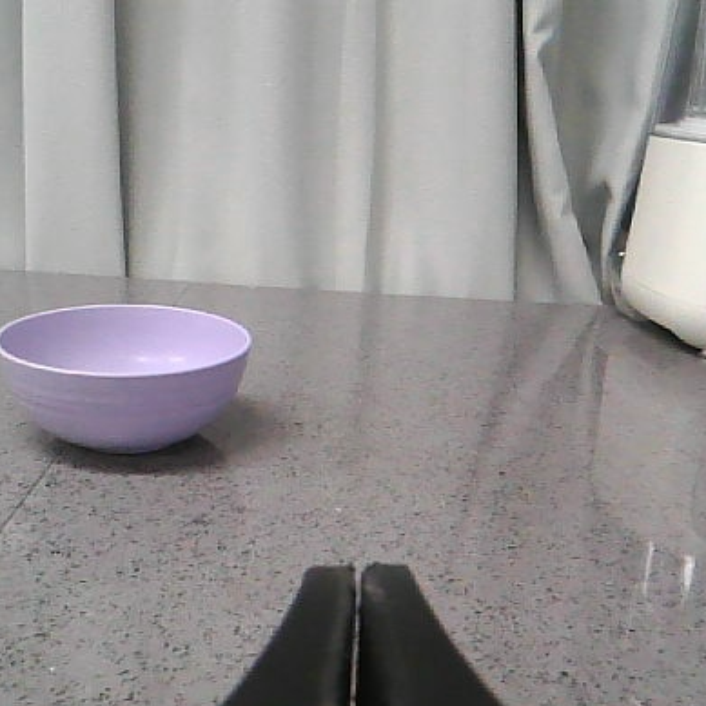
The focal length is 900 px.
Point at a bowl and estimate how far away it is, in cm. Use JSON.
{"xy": [122, 376], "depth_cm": 42.8}
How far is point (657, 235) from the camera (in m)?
0.749
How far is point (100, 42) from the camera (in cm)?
79.3
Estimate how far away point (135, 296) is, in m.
0.805
